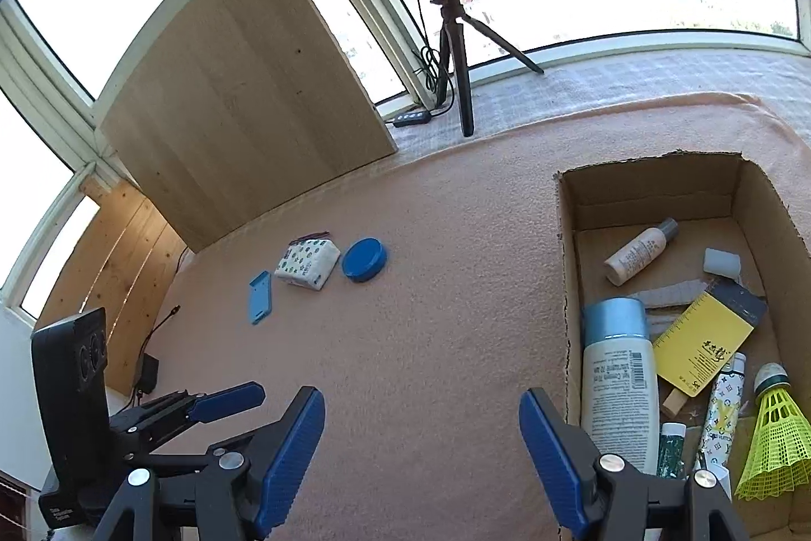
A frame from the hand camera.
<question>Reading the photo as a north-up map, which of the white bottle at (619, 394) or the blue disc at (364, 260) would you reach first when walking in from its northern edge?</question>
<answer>the blue disc</answer>
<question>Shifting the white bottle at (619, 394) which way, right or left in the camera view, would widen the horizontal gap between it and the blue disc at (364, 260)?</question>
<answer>right</answer>
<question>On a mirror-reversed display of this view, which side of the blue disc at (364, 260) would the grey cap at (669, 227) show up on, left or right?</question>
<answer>left</answer>
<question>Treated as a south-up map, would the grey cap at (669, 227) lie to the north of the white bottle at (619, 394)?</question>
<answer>no</answer>
